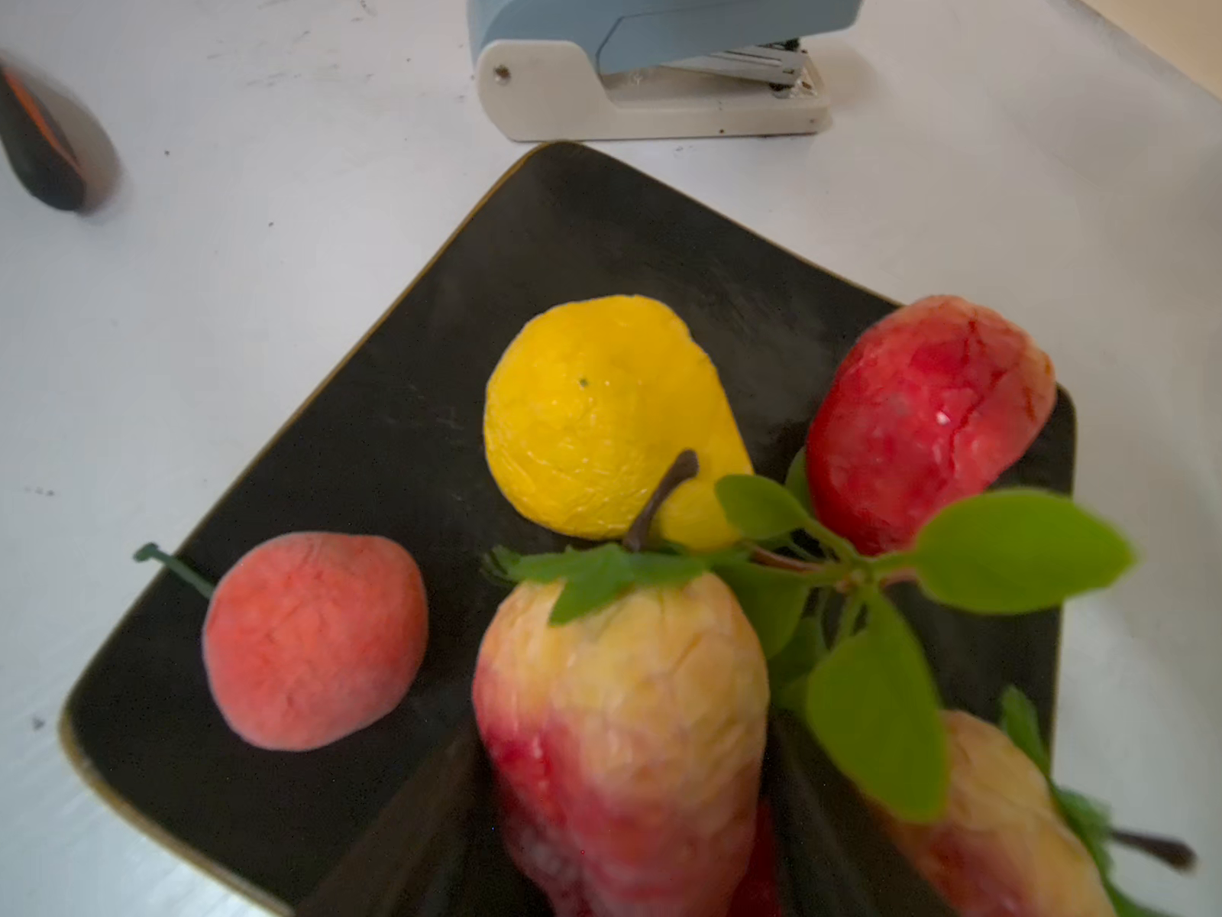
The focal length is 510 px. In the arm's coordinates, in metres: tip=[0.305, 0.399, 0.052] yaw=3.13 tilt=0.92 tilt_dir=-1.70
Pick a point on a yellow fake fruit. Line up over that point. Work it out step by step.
Yellow fake fruit: pixel (607, 396)
Where the gripper would land: (620, 739)
Offset right in the image ≈ -0.005 m
Offset up in the image ≈ 0.057 m
Image right, in the arm's axes = (cos(yaw), sin(yaw)) = (cos(3.13), sin(3.13)) = (-1.000, 0.012)
Image up, in the arm's axes = (-sin(yaw), cos(yaw)) = (-0.012, -1.000)
Move = offset right × image right + offset up × image up = -0.005 × (-1.000, 0.012) + 0.057 × (-0.012, -1.000) = (0.004, -0.057) m
New position = tip + move = (0.305, 0.399) + (0.004, -0.057) = (0.309, 0.342) m
Distance to move = √(0.004² + (-0.057)²) = 0.057 m
Lined up to begin with (within 0.02 m)? 0.057 ≥ 0.02, so no
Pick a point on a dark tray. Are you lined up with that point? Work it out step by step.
Dark tray: pixel (577, 231)
Where the gripper would land: (620, 739)
Offset right in the image ≈ -0.011 m
Offset up in the image ≈ 0.138 m
Image right, in the arm's axes = (cos(yaw), sin(yaw)) = (cos(3.13), sin(3.13)) = (-1.000, 0.012)
Image up, in the arm's axes = (-sin(yaw), cos(yaw)) = (-0.012, -1.000)
Move = offset right × image right + offset up × image up = -0.011 × (-1.000, 0.012) + 0.138 × (-0.012, -1.000) = (0.009, -0.138) m
New position = tip + move = (0.305, 0.399) + (0.009, -0.138) = (0.314, 0.261) m
Distance to move = √(0.009² + (-0.138)²) = 0.138 m
Lined up (within 0.02 m)? 0.138 ≥ 0.02, so no
